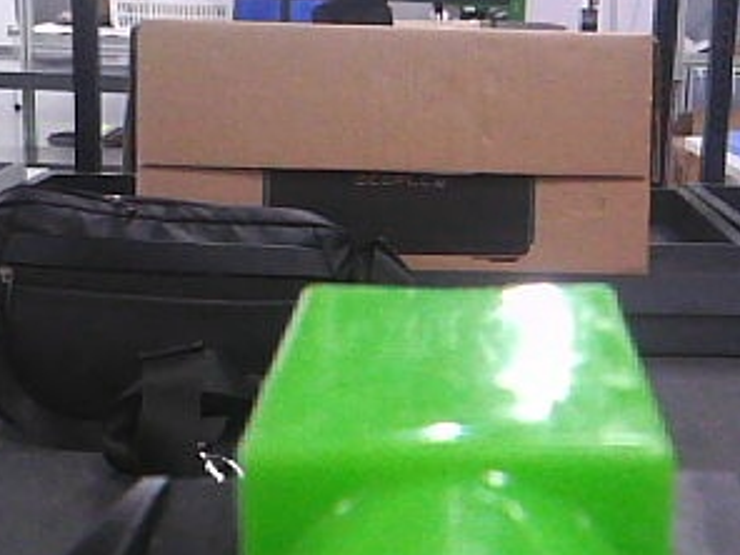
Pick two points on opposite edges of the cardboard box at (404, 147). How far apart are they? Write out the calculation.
True span ≈ 44.8 cm
Edge pixels: (138, 139), (647, 155)
Span in the image = √((647 − 138)² + (155 − 139)²) = 509 px
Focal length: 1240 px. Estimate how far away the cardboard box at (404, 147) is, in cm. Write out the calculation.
Depth = focal length × true span / span in the image = 1240 × 44.8 / 509 = 109.1 cm
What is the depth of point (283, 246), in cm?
95.5
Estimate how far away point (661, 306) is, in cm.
109.7
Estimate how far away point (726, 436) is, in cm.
93.7
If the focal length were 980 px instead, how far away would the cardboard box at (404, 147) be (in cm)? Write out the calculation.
Depth = focal length × true span / span in the image = 980 × 44.8 / 509 = 86.3 cm
